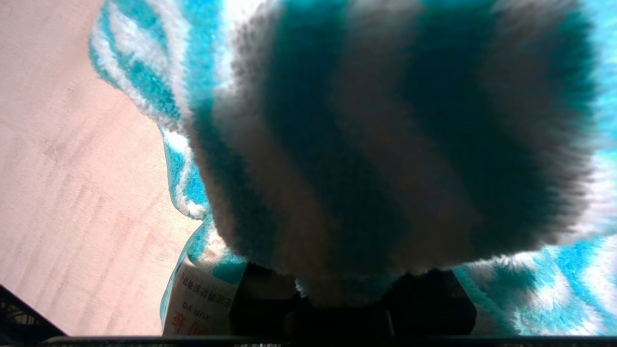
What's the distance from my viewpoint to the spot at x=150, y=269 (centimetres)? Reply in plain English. 14.5 centimetres, roughly.
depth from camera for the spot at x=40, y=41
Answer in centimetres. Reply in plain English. Depth: 14.5 centimetres.
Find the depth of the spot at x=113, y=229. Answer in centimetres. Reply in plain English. 14.6 centimetres or so.
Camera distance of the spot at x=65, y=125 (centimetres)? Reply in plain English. I'd estimate 14.5 centimetres.
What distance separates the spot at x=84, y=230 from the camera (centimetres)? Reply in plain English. Estimated at 14.7 centimetres.
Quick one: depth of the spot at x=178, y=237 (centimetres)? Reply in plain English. I'd say 14.3 centimetres.
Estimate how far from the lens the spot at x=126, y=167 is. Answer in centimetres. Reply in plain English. Depth: 14.3 centimetres.
